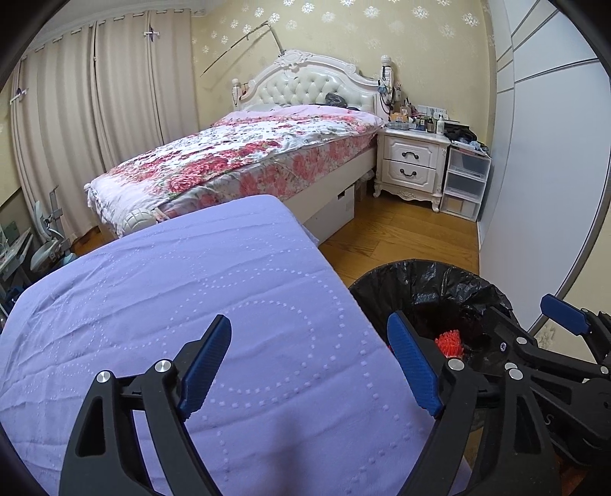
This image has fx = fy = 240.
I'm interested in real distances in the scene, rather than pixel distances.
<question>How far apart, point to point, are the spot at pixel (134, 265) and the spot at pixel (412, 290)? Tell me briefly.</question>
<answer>The distance is about 0.422 metres.</answer>
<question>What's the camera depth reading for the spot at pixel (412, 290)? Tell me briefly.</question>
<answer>About 0.337 metres from the camera.</answer>
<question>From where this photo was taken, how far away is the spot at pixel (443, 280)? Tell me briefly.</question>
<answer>It's about 0.329 metres away.</answer>
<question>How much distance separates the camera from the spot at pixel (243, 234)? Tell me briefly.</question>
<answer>Its depth is about 0.306 metres.</answer>
